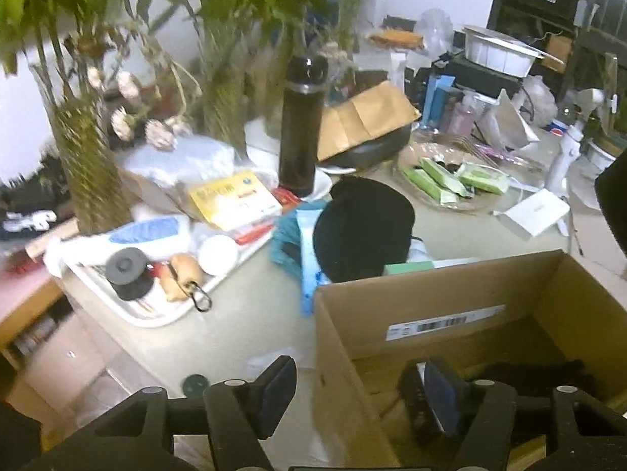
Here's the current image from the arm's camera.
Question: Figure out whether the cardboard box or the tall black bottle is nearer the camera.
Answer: cardboard box

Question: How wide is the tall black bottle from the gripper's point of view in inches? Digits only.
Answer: 2.4

